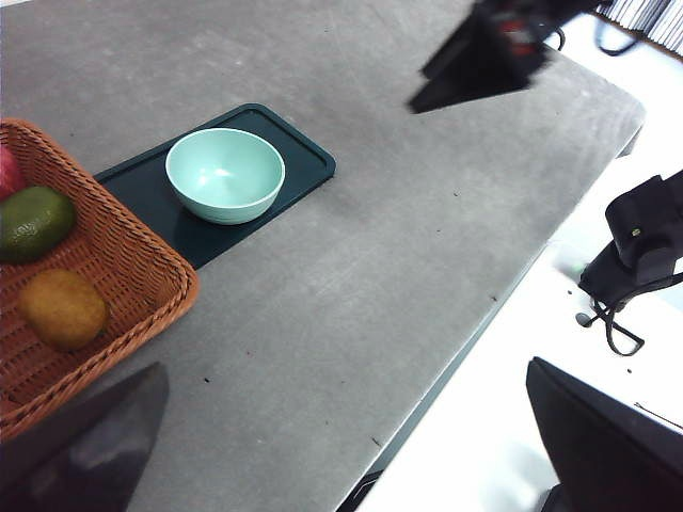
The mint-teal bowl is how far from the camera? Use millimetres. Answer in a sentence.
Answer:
The mint-teal bowl has a depth from the camera of 568 mm.
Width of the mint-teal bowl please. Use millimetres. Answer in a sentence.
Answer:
From the image, the width of the mint-teal bowl is estimated at 120 mm.
